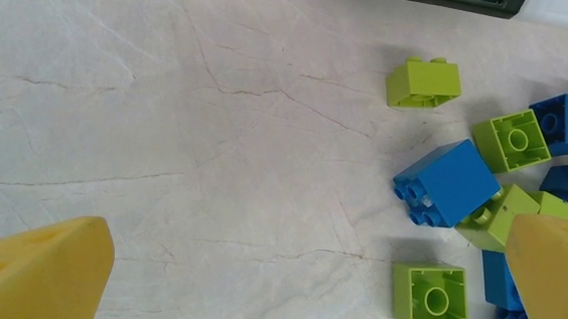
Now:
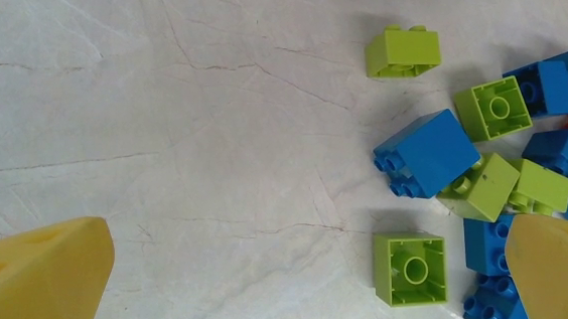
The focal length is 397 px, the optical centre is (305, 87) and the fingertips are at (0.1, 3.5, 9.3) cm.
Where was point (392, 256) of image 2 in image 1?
[413, 285]
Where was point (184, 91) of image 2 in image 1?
[211, 113]
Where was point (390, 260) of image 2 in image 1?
[411, 289]
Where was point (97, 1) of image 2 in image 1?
[132, 25]
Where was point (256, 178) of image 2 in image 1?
[278, 202]
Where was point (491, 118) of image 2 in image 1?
[510, 150]
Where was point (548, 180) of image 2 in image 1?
out of view
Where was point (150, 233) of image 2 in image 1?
[173, 254]
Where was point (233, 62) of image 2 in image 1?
[258, 88]
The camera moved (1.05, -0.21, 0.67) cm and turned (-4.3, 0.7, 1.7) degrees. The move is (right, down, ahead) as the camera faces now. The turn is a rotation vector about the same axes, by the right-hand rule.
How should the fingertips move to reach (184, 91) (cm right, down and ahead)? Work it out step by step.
Match in image 1: (211, 113)
Lens distortion: small
With the camera's turn undone = (211, 113) rotated by (4.3, -0.7, -1.7) degrees = (206, 86)
Shift in x = 206 - 184 = 22 px
Pixels from centre = 206 - 305 = -99 px
Depth = (focal length * move right - pixels from centre * move ahead) / shift = (397 * 1.05 - (-99) * 0.67) / 22 = (416.85 - (-66.33)) / 22 = 483.18 / 22 = 22.0 cm
Right of the camera = (x - centre x) * depth / focal length = (184 - 305) * 22.0 / 397 = -6.7 cm
Down from the camera = (y - centre y) * depth / focal length = (91 - 87) * 22.0 / 397 = 0.2 cm
From the fingertips = (right, down, depth) - fingertips = (-6.7, 0.2, 22.0) - (0.1, 3.5, 9.3) = (-6.8, -3.3, 12.7) cm
Is that point where the fingertips would close? no
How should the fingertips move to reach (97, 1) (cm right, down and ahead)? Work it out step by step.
Match in image 1: (132, 25)
Lens distortion: small
With the camera's turn undone = (132, 25) rotated by (4.3, -0.7, -1.7) degrees = (121, -1)
Shift in x = 121 - 97 = 24 px
Pixels from centre = 121 - 305 = -184 px
Depth = (focal length * move right - pixels from centre * move ahead) / shift = (397 * 1.05 - (-184) * 0.67) / 24 = (416.85 - (-123.28)) / 24 = 540.13 / 24 = 22.5 cm
Right of the camera ~ -11.9 cm
Down from the camera ~ -5.0 cm
From the fingertips = (right, down, depth) - fingertips = (-11.9, -5.0, 22.5) - (0.1, 3.5, 9.3) = (-12.0, -8.5, 13.2) cm
Is that point where the fingertips would close? no
